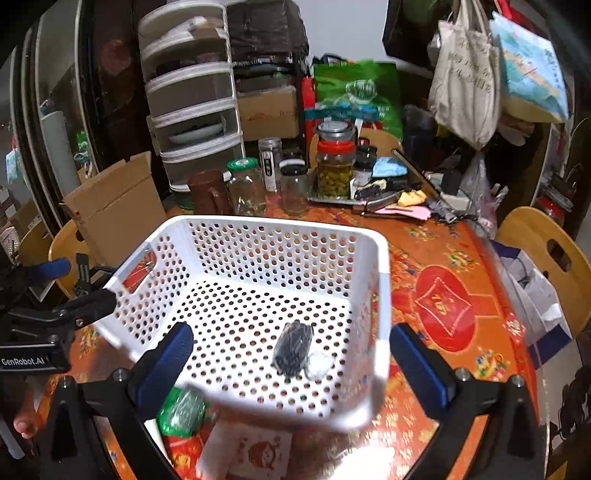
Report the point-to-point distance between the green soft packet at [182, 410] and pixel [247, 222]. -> Approx. 24.8 cm.
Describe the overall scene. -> A cluttered table with a bright orange cloth holds a large plastic basket, with jars and assorted household items behind it. Chairs, a cardboard box, stacked plastic drawers and hanging bags surround the table. Black gripper arms with blue tips reach in from the lower edge and the left side.
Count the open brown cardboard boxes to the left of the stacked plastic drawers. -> One
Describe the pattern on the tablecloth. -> It is orange with a busy, colourful decorative print that includes flowers and red medallions.
